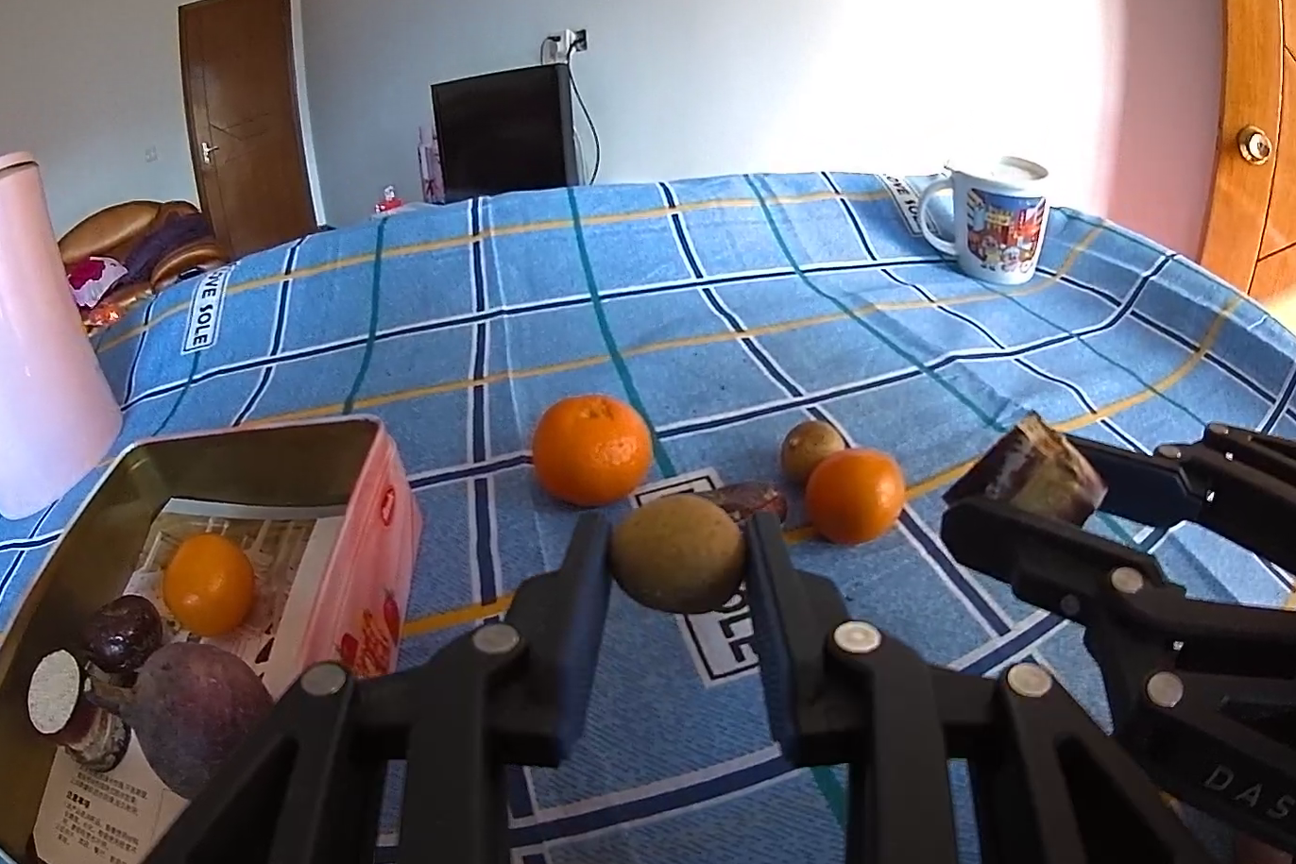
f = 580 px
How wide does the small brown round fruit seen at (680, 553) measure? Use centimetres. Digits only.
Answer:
2.6
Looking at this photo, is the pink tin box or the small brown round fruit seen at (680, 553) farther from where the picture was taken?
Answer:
pink tin box
